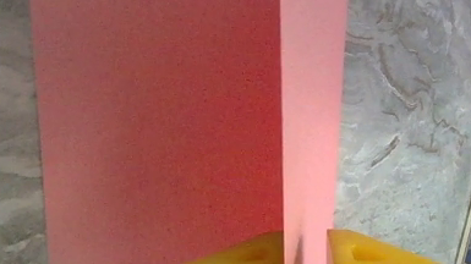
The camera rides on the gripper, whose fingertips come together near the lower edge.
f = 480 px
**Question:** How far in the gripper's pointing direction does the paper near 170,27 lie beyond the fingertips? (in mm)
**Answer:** 28 mm

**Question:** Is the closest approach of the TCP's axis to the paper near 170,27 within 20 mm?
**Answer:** No

